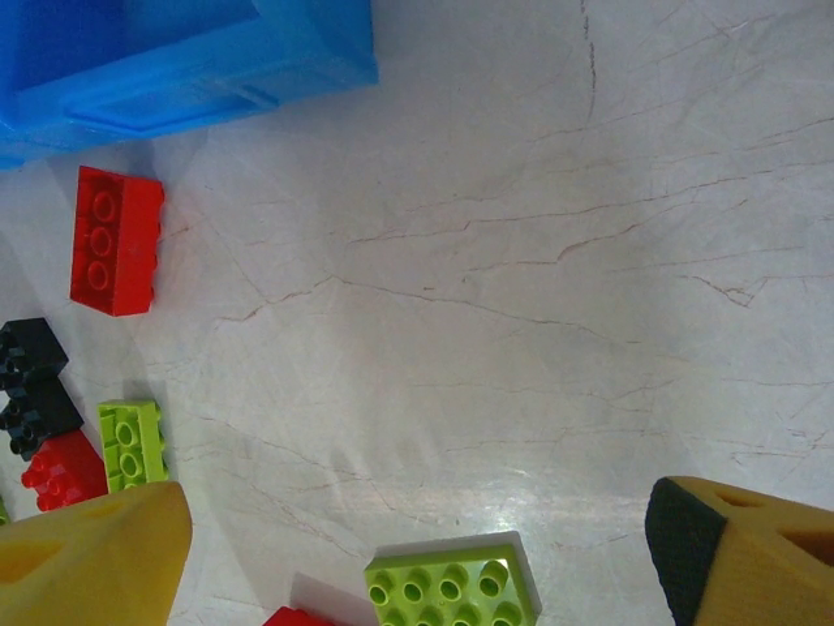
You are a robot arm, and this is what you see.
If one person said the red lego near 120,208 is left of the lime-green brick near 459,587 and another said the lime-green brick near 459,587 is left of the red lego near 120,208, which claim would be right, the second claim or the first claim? the first claim
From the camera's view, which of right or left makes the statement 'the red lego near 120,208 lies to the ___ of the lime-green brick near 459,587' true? left
